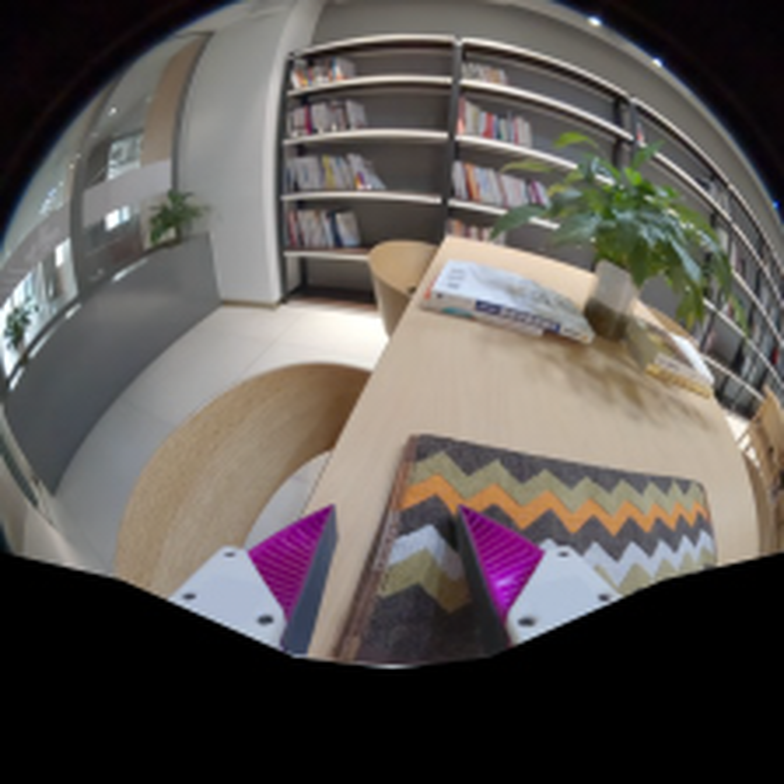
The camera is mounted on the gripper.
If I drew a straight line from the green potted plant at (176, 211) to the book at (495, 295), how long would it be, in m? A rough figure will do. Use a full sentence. The 3D distance between the green potted plant at (176, 211) and the book at (495, 295) comes to 2.17 meters.
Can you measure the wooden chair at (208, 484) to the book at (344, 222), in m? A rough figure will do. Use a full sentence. The actual distance between the wooden chair at (208, 484) and the book at (344, 222) is close to 1.89 meters.
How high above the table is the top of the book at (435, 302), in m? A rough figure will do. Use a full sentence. The top of the book at (435, 302) is 0.03 meters above the table.
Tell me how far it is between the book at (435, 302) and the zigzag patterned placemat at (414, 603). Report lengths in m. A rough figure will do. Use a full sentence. A straight line from the book at (435, 302) to the zigzag patterned placemat at (414, 603) would be 0.39 meters long.
